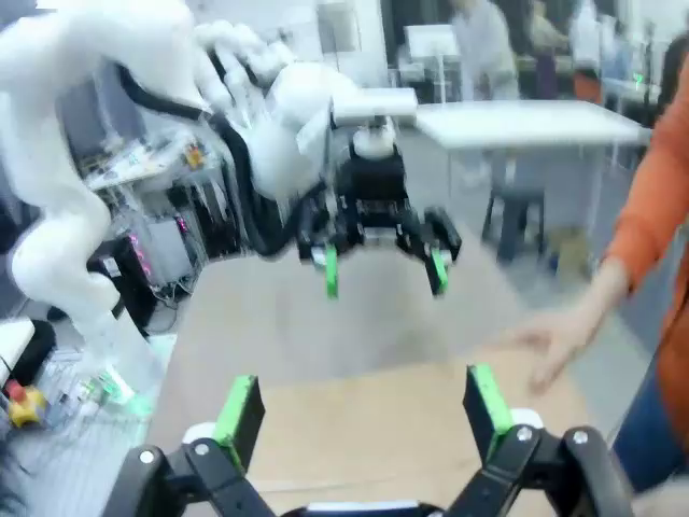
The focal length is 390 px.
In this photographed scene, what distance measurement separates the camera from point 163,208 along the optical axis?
2.166 m

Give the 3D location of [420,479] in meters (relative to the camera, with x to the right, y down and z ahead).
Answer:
(0.063, 0.177, 0.292)

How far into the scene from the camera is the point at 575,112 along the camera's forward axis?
1.627m

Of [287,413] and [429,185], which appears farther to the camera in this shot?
[429,185]

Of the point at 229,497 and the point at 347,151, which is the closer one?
the point at 229,497

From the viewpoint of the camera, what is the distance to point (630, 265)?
37.4 cm

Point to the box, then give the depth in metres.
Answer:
(377, 432), 0.339 metres

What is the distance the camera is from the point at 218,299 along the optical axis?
0.714m

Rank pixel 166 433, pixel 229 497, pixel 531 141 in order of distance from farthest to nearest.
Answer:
pixel 531 141 > pixel 166 433 > pixel 229 497

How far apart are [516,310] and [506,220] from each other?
5.160 feet

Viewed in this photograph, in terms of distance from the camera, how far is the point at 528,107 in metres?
1.730

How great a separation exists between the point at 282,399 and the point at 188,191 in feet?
6.249

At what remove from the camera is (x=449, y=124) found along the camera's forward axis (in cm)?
150.1

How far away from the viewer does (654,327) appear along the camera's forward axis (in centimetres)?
147.3

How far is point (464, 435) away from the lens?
320mm

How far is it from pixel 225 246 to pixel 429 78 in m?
3.129

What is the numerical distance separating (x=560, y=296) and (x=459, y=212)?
1.098 metres

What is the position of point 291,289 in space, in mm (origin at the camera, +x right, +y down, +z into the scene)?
(-100, 38, 713)
